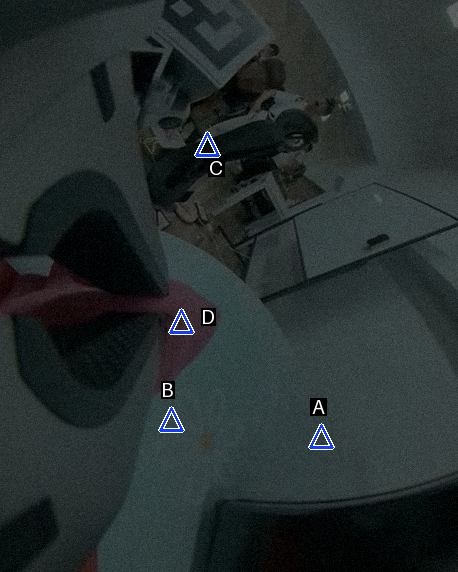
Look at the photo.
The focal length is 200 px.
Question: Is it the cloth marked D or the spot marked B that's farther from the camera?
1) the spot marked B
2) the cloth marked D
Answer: 1)

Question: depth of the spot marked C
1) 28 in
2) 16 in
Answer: 1)

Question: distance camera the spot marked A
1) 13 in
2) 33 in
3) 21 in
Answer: 3)

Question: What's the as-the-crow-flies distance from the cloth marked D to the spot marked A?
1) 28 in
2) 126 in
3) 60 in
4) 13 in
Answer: 1)

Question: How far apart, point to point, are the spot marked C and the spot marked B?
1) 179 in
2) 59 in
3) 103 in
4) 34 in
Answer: 4)

